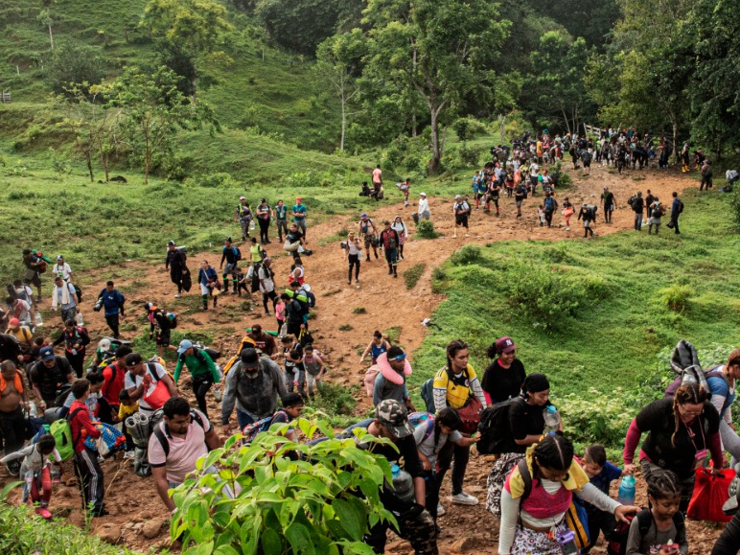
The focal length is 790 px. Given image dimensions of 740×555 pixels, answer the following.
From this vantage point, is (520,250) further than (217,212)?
No

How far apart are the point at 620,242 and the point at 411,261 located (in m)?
5.34

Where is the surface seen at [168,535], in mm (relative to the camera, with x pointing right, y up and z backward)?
(-1665, -2161, -7150)

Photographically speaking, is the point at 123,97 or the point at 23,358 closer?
the point at 23,358

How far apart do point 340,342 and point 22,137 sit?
2838 cm

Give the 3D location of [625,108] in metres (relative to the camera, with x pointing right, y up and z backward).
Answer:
(10.09, 6.66, -29.90)

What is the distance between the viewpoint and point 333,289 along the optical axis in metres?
16.4

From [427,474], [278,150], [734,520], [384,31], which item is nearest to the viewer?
[734,520]

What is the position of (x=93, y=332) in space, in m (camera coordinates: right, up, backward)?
(-4.84, -0.92, -14.94)

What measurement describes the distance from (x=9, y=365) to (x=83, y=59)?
41249 mm

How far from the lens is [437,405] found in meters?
6.04

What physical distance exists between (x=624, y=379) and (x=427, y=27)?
21.2 m

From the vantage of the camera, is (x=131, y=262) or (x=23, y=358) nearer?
(x=23, y=358)

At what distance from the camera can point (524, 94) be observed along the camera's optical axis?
43770mm

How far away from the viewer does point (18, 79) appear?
45916mm

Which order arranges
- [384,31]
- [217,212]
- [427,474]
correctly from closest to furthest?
[427,474]
[217,212]
[384,31]

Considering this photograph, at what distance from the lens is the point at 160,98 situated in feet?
113

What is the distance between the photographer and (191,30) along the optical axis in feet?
154

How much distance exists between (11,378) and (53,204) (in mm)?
16430

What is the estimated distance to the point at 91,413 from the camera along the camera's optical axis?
8177 millimetres

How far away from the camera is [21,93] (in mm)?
43884

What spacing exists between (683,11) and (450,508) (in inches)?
1238

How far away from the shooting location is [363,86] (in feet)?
120
